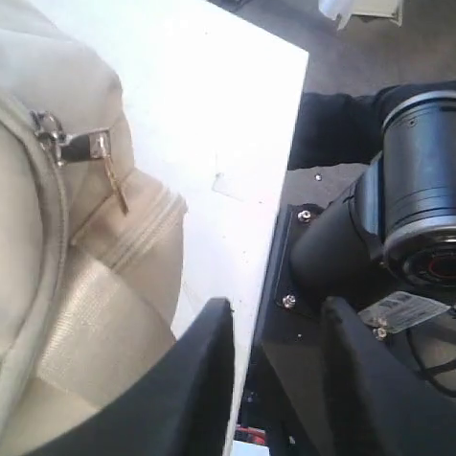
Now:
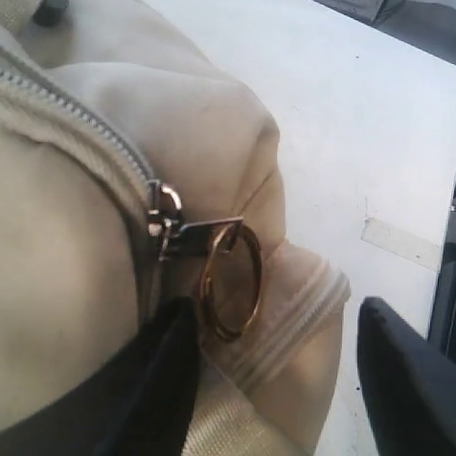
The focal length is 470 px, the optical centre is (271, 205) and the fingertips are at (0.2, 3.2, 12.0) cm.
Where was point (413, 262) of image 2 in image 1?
[256, 207]
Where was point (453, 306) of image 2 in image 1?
[285, 239]
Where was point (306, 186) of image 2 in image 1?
[161, 146]
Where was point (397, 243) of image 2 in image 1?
[242, 193]
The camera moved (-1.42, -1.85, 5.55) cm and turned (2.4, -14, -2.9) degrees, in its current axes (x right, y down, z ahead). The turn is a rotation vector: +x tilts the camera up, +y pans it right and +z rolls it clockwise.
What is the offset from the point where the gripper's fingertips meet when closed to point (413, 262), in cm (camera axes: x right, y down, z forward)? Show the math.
In image 1: (256, 207)
Lens distortion: small
With the camera's turn undone = (256, 207) rotated by (-2.4, 14, 2.9) degrees = (372, 229)
Parallax in x = 372 − 413 = -41 px
Pixels from centre = 372 − 271 = 101 px
Depth = (focal length × move right − pixels from centre × move ahead) / parallax = (470 × (-1.42) − 101 × 5.55) / (-41) = (-667.4 − 560.55) / (-41) = -1227.95 / (-41) = 30.0 cm
Right of the camera = (x − centre x) × depth / focal length = (413 − 271) × 30.0 / 470 = 9.1 cm
Down from the camera = (y − centre y) × depth / focal length = (262 − 205) × 30.0 / 470 = 3.6 cm
From the fingertips = (right, down, depth) − fingertips = (9.1, 3.6, 30.0) − (0.2, 3.2, 12.0) = (8.9, 0.4, 18.0) cm
Between the fingers? no
